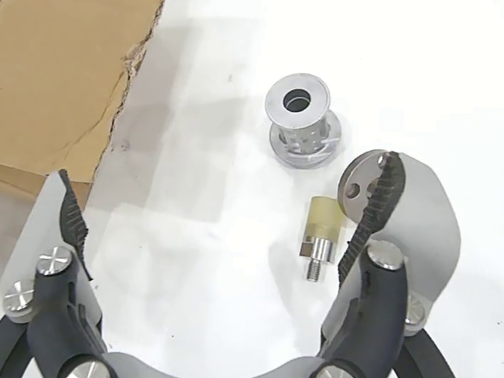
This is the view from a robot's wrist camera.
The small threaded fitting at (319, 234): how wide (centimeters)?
Approx. 2.5 centimeters
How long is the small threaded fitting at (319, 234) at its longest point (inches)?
Approx. 2.5 inches
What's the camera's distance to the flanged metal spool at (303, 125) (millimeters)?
Approx. 236 millimeters
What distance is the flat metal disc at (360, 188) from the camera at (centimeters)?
Approx. 24.1 centimeters
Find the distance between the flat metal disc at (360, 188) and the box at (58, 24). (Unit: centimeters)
Approx. 24.4 centimeters
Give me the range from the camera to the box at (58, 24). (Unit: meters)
Approx. 0.244 meters
